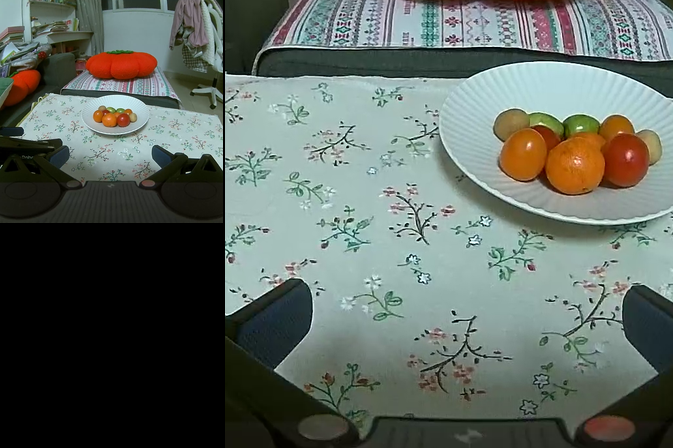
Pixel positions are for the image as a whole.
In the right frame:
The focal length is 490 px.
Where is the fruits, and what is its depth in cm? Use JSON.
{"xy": [575, 153], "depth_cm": 33.8}
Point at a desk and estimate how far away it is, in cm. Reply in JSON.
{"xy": [365, 198], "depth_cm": 36.1}
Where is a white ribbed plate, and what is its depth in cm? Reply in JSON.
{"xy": [626, 103], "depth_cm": 43.1}
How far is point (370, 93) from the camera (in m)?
0.466
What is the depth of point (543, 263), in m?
0.316
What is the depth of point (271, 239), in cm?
32.5
